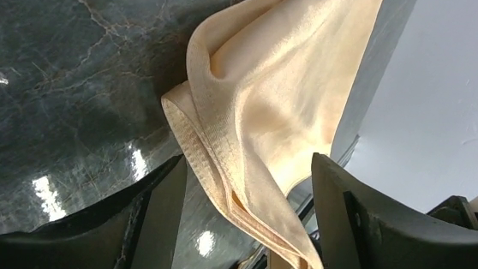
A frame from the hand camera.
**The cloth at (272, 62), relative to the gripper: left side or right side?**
Right, judging by the image.

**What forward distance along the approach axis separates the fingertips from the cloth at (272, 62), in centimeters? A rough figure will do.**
4 centimeters or so.

